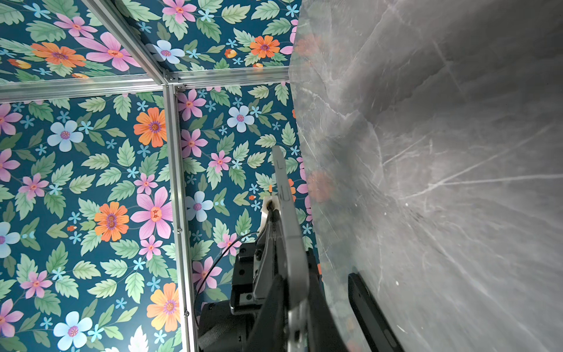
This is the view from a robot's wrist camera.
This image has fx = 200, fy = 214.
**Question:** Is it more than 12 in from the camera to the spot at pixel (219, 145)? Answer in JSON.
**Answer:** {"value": true}

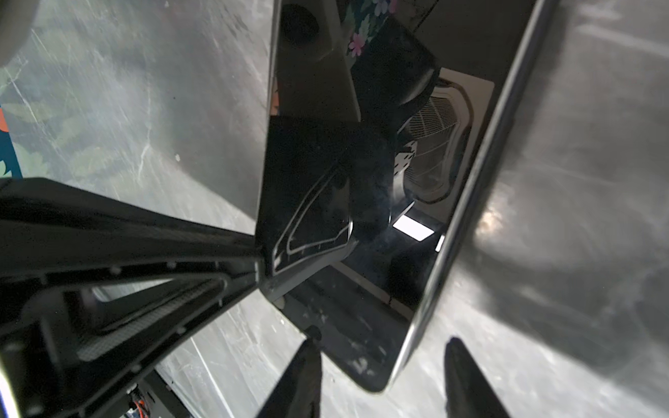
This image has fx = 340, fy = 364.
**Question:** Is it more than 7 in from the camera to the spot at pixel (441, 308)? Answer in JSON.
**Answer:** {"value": false}

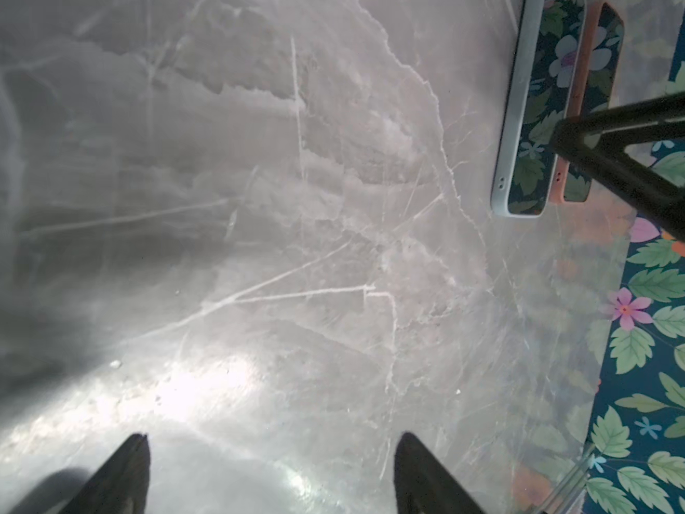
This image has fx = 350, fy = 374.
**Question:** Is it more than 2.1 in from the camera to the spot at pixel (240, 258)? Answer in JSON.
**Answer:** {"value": true}

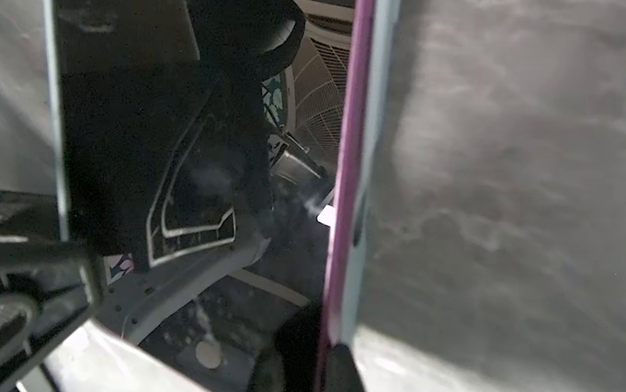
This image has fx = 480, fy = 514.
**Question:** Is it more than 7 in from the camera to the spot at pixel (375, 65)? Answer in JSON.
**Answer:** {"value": false}

